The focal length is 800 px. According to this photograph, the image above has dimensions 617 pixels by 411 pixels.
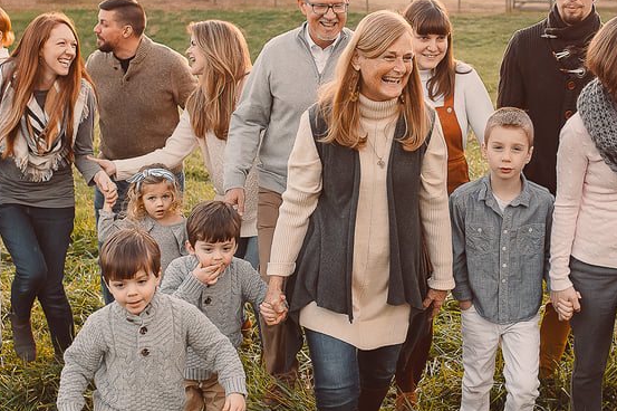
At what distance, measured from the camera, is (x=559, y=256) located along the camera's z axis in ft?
11.6

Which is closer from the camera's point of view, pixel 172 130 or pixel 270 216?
pixel 270 216

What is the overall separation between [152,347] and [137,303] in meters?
0.20

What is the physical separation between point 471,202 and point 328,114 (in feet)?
3.09

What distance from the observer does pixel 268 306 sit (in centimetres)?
351

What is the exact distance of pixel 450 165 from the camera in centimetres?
443

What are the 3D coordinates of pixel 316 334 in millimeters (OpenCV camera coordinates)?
(38, 556, 3479)

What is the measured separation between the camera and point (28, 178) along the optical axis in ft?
15.6

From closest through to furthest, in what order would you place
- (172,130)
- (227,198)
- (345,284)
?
1. (345,284)
2. (227,198)
3. (172,130)

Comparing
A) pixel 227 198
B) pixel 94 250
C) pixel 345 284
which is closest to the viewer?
pixel 345 284

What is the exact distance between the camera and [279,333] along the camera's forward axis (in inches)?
177

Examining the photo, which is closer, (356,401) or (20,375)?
(356,401)

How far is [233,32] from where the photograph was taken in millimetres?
5019

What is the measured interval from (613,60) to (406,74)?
0.87 meters

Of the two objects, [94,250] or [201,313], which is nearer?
[201,313]

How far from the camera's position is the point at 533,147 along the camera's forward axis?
4.35 m

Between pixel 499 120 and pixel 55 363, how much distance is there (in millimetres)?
2931

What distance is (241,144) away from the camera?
14.7 ft

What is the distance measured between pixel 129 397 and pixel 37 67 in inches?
88.1

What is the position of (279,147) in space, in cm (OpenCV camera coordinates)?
(-16, -32, 445)

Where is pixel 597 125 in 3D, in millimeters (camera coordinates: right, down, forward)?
(1233, -340, 3301)

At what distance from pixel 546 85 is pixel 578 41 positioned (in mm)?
287

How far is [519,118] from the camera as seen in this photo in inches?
145
